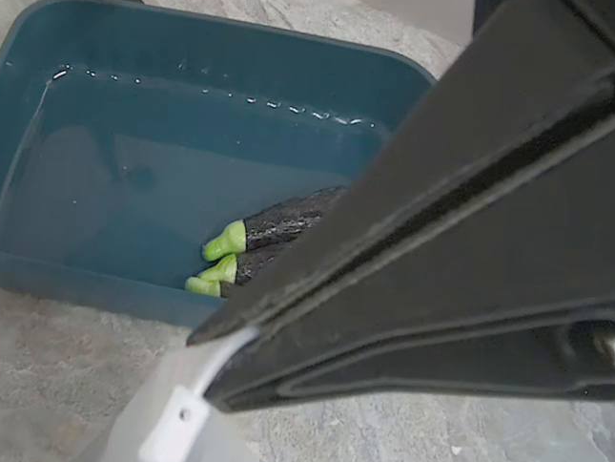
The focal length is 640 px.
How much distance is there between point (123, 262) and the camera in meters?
0.453

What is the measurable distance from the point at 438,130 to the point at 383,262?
0.074 feet

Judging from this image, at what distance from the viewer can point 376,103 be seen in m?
0.567

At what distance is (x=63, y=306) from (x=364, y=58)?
306 millimetres

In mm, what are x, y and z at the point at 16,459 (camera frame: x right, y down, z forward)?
(-174, 127, 367)

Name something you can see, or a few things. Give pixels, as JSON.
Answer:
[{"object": "white slider", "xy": [179, 432]}]

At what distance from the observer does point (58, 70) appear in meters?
0.513

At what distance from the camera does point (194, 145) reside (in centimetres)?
52.5

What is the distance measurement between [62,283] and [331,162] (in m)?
0.249

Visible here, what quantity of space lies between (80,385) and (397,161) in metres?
0.345

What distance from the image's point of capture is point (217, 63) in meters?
0.545

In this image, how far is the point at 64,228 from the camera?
452mm

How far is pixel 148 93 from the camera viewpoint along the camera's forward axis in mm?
540

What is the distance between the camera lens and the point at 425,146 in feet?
0.368

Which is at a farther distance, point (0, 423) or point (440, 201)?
point (0, 423)

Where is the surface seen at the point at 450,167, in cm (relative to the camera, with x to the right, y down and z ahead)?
(2.1, -1.0, 10.8)
